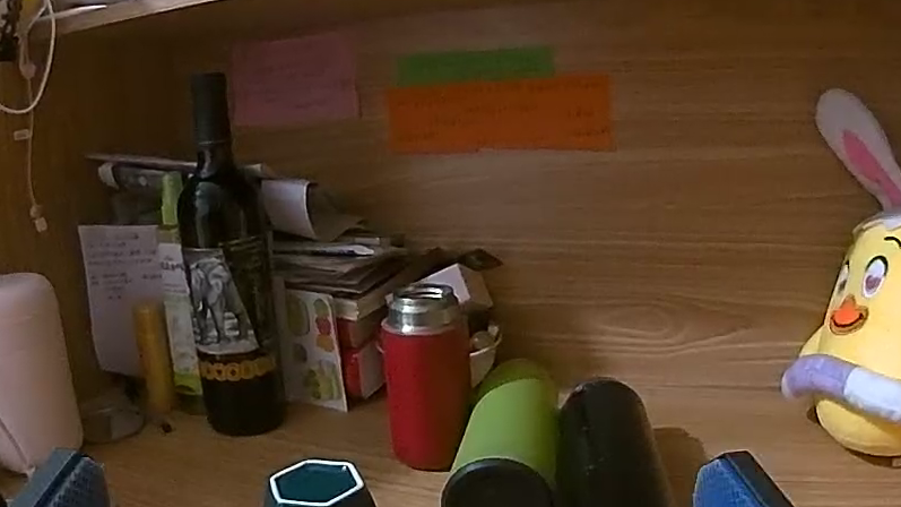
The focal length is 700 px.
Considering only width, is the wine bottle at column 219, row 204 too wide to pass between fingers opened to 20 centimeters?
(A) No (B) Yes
A

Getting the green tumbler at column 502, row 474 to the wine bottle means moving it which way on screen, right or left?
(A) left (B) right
A

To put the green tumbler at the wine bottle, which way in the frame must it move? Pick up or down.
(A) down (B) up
B

